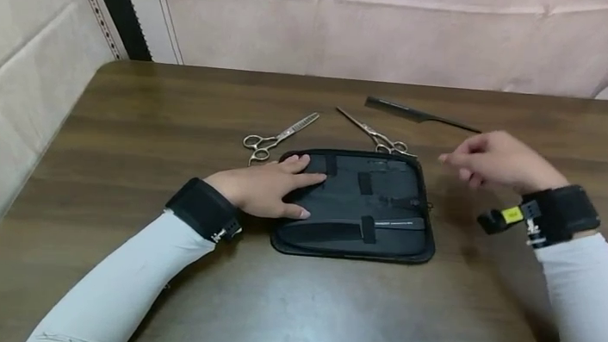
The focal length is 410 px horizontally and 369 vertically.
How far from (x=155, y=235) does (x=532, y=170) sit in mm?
413

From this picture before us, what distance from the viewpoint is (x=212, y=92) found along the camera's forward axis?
0.736m

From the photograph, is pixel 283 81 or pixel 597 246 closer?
pixel 597 246

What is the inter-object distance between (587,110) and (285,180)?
0.611 m

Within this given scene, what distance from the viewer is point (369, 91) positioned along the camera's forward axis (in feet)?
2.506

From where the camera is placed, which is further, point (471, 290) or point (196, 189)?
point (471, 290)

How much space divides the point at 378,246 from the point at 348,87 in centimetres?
36.7

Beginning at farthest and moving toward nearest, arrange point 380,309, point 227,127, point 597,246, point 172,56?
point 172,56
point 227,127
point 380,309
point 597,246

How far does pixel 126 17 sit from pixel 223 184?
1.392 ft

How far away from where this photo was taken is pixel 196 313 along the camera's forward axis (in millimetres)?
466

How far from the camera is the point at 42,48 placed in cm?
58.8

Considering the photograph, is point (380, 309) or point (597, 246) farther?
point (380, 309)

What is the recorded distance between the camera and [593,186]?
641 mm

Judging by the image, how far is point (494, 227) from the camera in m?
0.486

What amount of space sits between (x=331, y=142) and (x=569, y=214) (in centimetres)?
33.3

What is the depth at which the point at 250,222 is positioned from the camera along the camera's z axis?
0.537m

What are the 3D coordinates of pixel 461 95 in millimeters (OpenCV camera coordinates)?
(291, -156, 780)

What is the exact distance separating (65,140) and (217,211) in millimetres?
342

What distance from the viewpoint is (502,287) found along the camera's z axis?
520 mm

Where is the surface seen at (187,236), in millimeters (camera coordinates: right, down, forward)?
(-125, 78, 431)

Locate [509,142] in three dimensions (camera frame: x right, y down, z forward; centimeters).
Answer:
(24.1, -3.7, 49.6)

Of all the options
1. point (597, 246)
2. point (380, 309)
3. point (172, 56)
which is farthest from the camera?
point (172, 56)

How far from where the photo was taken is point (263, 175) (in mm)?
500
